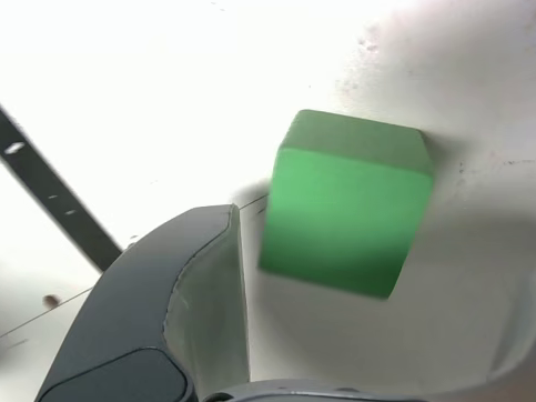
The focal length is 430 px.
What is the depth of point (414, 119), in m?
0.135
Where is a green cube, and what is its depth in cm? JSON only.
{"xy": [352, 179], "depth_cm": 10.9}
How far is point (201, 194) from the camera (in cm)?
16.8
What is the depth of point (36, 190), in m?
0.187
